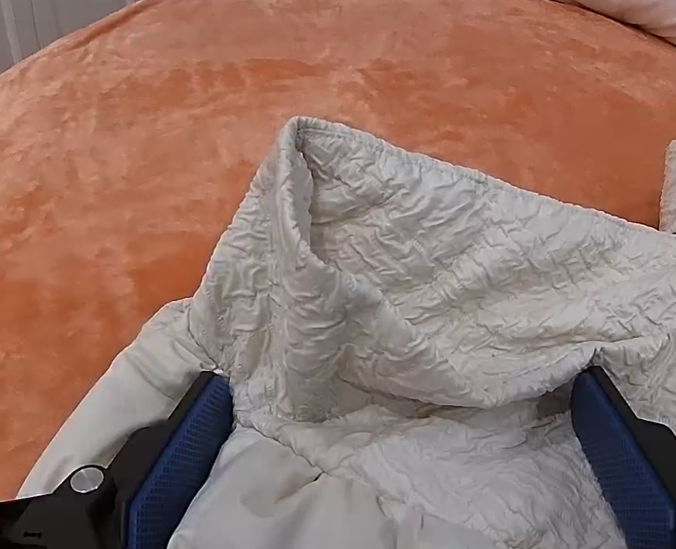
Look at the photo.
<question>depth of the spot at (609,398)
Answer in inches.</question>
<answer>3.6 inches</answer>
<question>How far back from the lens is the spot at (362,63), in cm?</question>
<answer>33.6 centimetres</answer>
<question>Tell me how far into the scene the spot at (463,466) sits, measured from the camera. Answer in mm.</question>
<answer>106 millimetres</answer>
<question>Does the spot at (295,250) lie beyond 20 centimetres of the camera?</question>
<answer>No</answer>
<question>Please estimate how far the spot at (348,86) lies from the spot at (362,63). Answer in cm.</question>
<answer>4.4 centimetres</answer>
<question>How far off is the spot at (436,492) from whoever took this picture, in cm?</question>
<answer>10.2 centimetres</answer>
